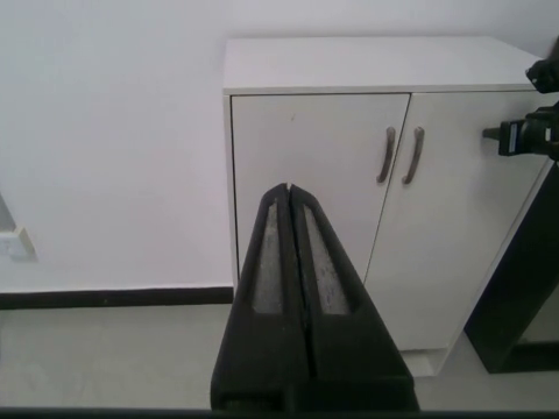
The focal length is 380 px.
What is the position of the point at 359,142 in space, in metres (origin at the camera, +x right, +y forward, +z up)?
(0.112, 0.550, 0.095)

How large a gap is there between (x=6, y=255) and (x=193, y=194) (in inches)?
21.80

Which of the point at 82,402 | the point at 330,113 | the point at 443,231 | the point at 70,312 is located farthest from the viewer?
the point at 70,312

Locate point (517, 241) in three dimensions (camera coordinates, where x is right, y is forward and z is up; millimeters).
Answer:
(535, 881, -72)

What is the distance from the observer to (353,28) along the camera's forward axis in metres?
0.72

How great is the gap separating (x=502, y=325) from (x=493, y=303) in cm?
5.6

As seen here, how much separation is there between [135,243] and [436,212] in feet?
2.42

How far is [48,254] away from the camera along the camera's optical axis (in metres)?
0.98

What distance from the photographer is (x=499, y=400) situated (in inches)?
38.10

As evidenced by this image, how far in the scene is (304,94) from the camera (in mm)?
495

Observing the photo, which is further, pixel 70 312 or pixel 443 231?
pixel 70 312

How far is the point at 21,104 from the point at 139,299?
24.28 inches

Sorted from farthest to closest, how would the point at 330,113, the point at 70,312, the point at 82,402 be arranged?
1. the point at 70,312
2. the point at 82,402
3. the point at 330,113

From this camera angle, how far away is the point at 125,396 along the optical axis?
92.6 cm

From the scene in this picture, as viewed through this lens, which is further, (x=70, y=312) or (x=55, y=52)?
(x=70, y=312)

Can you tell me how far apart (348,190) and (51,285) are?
0.93 meters

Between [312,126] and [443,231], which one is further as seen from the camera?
[443,231]

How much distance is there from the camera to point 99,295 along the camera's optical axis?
108.2cm

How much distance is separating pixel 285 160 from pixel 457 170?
271 mm

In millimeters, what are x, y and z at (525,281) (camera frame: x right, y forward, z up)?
(541, 861, -158)

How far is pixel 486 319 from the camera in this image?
100.3cm

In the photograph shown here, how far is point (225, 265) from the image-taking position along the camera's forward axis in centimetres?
106.7

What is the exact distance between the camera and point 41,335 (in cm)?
103.5
